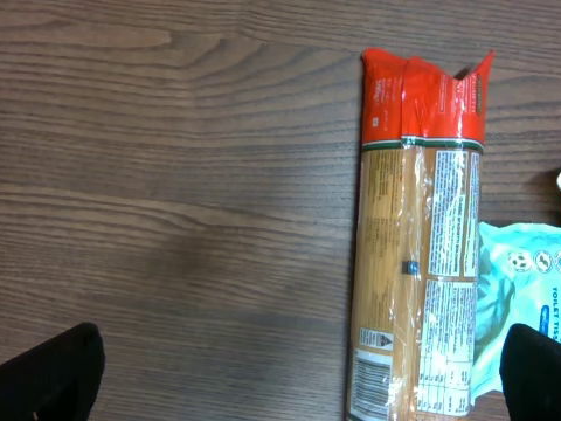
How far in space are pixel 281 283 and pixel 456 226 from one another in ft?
0.407

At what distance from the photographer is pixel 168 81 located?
27.9 centimetres

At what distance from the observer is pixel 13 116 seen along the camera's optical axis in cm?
28.4

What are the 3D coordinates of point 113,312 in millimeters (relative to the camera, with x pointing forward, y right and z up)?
(279, -120, -74)

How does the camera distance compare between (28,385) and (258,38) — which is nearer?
(28,385)

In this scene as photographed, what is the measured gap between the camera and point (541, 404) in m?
0.071

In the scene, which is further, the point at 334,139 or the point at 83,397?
the point at 334,139

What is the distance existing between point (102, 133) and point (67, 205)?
0.058 m

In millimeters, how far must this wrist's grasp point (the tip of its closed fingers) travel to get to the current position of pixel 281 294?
180

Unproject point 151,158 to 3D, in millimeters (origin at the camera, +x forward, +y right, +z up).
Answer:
(279, -93, 38)

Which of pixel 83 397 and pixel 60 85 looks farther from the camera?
pixel 60 85

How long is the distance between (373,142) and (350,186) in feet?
0.132

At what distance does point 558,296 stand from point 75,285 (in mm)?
331

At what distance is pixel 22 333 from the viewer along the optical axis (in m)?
0.283

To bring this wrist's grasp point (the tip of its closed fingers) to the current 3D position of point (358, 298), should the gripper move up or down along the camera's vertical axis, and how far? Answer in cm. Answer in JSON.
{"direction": "down", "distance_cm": 2.4}

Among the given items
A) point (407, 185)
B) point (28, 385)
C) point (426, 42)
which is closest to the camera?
point (28, 385)

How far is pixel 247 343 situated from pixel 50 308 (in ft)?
0.478

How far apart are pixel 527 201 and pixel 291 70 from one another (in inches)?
7.70

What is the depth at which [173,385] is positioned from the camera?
276 mm

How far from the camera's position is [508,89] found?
0.267m

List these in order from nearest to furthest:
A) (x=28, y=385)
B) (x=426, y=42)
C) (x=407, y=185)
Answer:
(x=28, y=385), (x=407, y=185), (x=426, y=42)

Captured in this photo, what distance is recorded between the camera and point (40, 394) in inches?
2.91

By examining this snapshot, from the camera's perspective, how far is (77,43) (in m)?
0.282

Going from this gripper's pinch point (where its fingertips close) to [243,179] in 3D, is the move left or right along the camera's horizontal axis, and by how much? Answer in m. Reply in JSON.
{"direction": "left", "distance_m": 0.029}

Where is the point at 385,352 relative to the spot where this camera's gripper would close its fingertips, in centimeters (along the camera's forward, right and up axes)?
(13.4, 6.1, -5.3)

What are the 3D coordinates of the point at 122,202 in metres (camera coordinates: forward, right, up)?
(0.280, -0.114, 0.005)

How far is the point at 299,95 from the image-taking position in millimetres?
274
